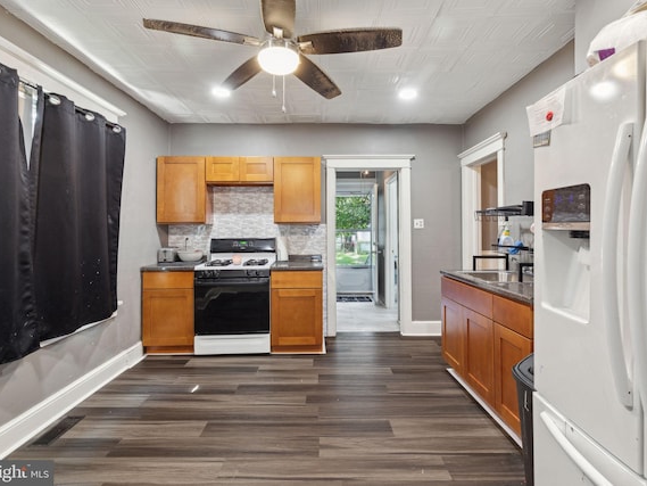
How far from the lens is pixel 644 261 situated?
76 cm

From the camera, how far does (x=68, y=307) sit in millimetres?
2409

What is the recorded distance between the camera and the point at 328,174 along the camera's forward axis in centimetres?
408

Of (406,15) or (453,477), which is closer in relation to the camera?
(453,477)

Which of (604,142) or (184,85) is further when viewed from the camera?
(184,85)

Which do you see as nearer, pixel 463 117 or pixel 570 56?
pixel 570 56

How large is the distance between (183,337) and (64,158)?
6.26 feet

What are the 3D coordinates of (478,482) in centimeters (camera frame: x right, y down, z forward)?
(76, 117, 169)

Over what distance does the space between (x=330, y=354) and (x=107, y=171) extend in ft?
8.29

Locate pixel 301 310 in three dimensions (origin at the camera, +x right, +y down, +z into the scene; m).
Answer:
(-0.21, 0.67, 3.51)

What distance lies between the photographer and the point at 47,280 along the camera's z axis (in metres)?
2.27

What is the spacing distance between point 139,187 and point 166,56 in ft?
4.51

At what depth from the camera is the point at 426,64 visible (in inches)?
102

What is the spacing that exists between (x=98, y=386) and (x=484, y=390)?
2.89 m

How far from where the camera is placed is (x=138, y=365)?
3.31 m

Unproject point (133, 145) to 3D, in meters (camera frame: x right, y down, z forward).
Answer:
(-1.76, -0.91, 3.35)

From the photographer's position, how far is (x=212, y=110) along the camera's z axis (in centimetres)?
366

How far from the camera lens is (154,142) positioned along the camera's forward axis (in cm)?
376

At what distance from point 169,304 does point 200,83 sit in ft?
6.77

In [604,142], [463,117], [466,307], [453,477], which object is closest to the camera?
[604,142]

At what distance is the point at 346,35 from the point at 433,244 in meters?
2.81

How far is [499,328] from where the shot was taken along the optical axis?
6.72ft

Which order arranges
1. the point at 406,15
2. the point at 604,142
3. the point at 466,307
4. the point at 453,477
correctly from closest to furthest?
the point at 604,142
the point at 453,477
the point at 406,15
the point at 466,307
